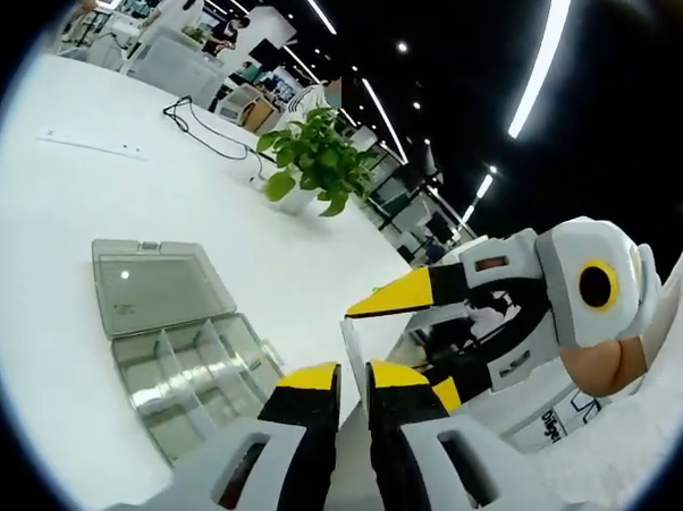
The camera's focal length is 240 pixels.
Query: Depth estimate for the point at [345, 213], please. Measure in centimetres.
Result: 136.7 centimetres
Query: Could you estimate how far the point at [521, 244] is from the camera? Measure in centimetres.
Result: 12.1 centimetres
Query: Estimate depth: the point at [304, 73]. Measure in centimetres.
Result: 433.0 centimetres
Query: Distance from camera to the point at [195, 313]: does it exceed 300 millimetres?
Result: No
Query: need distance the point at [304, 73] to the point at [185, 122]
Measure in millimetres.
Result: 5379 millimetres
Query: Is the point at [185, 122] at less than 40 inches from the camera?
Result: Yes
